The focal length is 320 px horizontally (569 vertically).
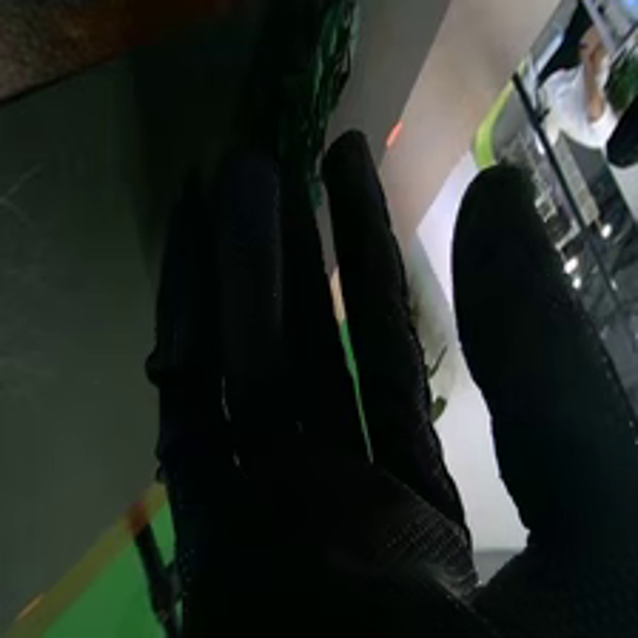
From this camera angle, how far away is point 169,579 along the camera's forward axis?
0.417 meters

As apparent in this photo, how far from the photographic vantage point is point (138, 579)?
1.385 ft
